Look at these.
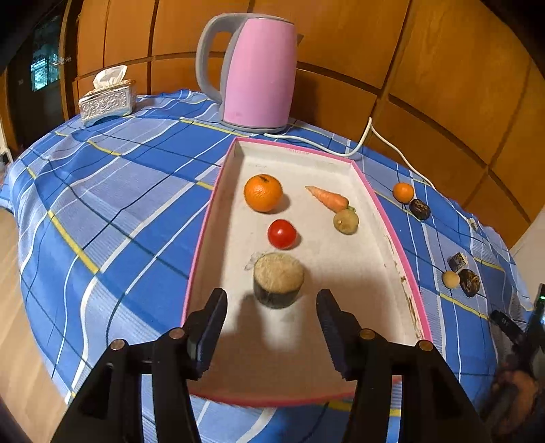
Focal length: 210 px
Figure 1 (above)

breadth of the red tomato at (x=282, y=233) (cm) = 2.5
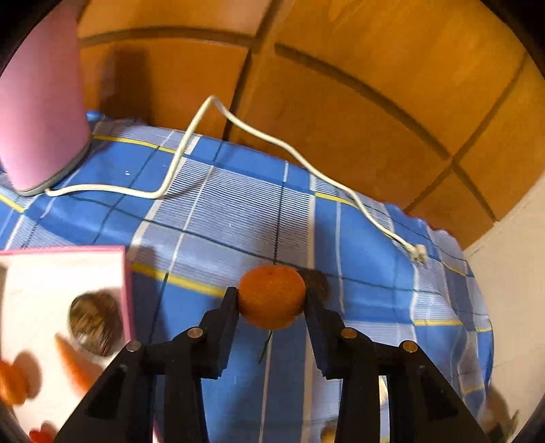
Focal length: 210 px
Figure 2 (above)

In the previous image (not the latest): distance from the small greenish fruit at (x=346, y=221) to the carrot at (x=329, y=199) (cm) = 4.2
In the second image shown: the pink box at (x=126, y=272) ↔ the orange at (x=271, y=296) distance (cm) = 10.8
